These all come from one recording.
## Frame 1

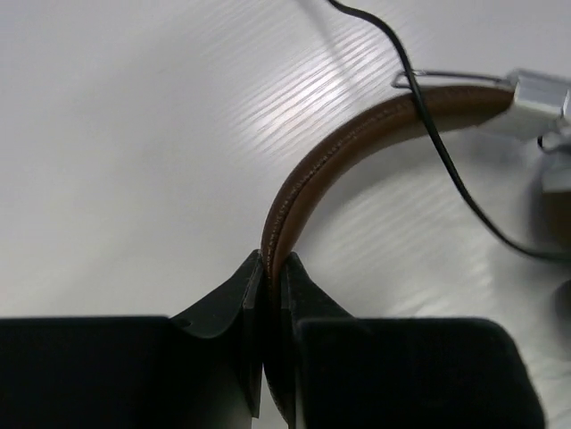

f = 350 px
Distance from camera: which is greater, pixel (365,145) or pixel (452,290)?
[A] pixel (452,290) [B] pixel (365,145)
[A] pixel (452,290)
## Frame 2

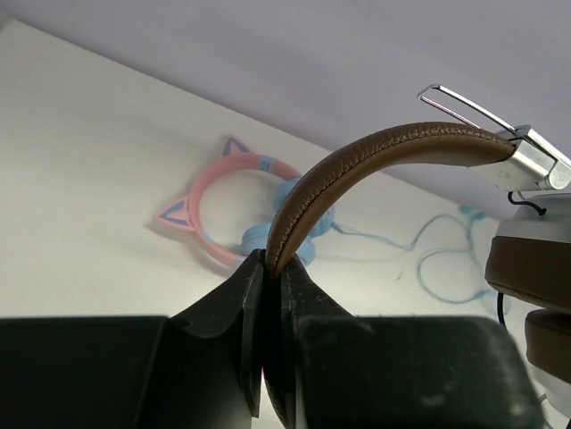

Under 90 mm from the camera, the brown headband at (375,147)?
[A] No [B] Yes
[A] No
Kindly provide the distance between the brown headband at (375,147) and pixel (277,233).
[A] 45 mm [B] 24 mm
[A] 45 mm
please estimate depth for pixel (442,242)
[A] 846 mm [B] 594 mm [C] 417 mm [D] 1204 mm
[B] 594 mm
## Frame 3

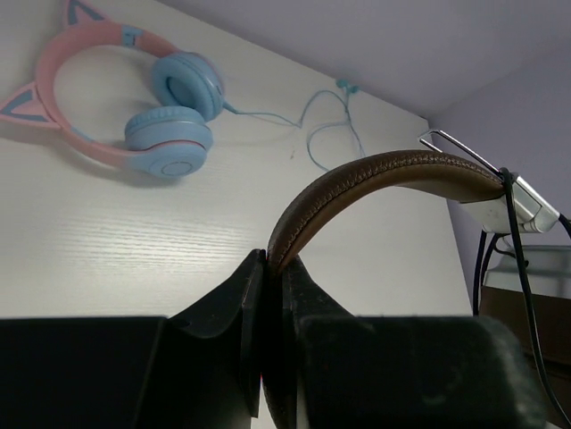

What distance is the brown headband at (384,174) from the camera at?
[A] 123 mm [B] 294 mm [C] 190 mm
[A] 123 mm
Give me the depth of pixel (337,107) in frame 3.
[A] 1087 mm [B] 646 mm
[B] 646 mm
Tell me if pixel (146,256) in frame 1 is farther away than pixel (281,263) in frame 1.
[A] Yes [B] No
[A] Yes
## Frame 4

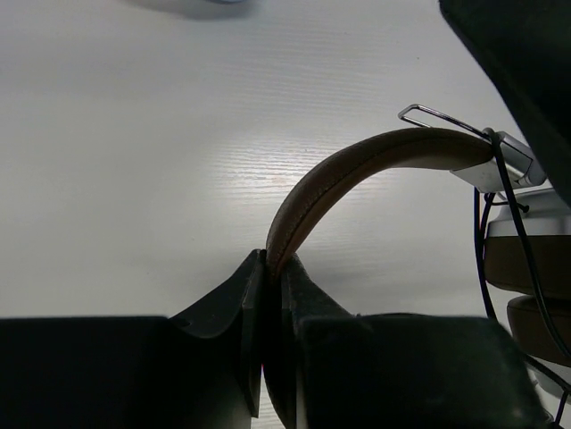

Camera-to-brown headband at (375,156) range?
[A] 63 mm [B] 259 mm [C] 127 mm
[C] 127 mm
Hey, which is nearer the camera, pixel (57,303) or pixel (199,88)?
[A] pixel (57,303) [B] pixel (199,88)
[A] pixel (57,303)
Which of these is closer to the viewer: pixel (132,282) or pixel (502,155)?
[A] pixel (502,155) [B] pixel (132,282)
[A] pixel (502,155)
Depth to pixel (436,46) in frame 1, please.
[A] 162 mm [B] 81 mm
[A] 162 mm
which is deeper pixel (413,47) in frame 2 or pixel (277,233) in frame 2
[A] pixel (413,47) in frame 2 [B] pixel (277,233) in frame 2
[A] pixel (413,47) in frame 2
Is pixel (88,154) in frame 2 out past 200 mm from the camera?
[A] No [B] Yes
[B] Yes
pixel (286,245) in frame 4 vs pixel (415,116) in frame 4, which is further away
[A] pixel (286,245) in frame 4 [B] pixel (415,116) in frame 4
[B] pixel (415,116) in frame 4
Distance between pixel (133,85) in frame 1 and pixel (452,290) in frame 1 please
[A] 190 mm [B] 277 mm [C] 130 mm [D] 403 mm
[A] 190 mm
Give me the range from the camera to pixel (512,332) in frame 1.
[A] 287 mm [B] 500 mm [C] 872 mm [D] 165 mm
[D] 165 mm
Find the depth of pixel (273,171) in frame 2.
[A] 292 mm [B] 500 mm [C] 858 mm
[B] 500 mm
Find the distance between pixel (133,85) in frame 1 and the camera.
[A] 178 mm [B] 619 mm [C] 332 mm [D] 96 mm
[A] 178 mm
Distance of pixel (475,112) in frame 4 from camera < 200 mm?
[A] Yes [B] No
[B] No
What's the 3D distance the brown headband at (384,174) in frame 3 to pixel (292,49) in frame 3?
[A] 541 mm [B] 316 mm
[A] 541 mm
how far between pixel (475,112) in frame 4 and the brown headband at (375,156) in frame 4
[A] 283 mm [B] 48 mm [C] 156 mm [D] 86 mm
[A] 283 mm
